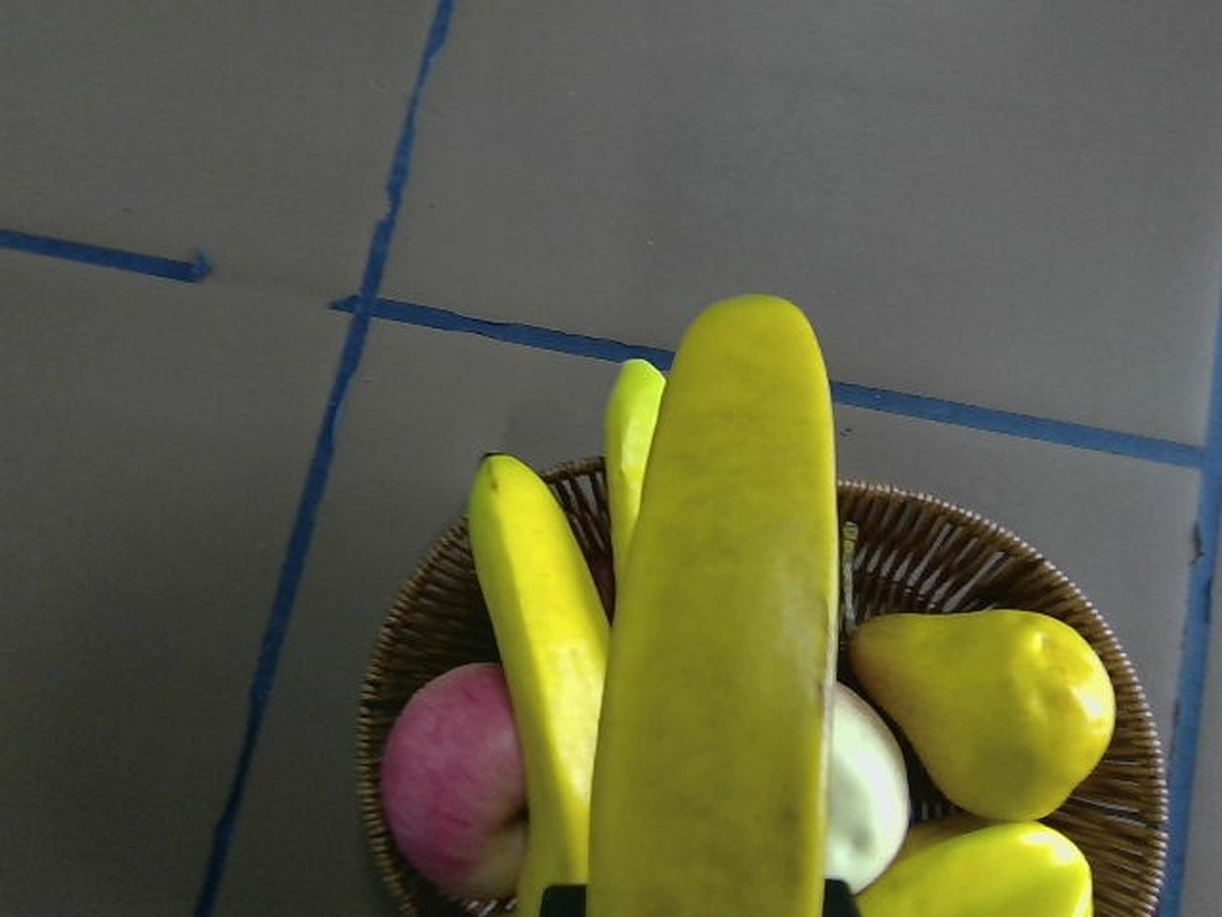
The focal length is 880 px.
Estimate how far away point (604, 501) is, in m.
0.38
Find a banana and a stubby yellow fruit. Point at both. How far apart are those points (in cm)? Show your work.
Banana: pixel (711, 763), depth ~ 11.0 cm
Stubby yellow fruit: pixel (999, 696), depth ~ 30.8 cm
Difference in the image plane ~ 13.1 cm
Depth difference = 30.8 - 11.0 = 19.8 cm
Total distance = sqrt(difference in the image plane**2 + depth difference**2) = sqrt(13.1**2 + 19.8**2) = 23.7 cm
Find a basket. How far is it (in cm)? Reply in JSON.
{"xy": [930, 558], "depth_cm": 37.3}
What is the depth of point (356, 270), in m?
0.45
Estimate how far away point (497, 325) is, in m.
0.44
